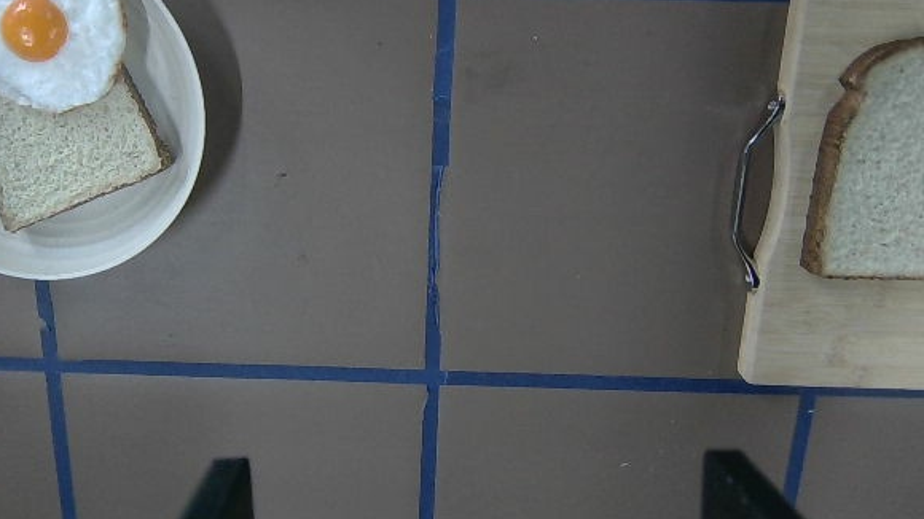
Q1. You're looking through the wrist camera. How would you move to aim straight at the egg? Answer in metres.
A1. 0.213 meters to the left, then 0.138 meters up

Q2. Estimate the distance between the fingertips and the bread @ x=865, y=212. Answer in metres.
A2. 0.347 meters

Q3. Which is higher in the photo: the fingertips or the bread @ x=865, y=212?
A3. the bread @ x=865, y=212

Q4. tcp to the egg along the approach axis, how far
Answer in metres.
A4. 0.241 meters

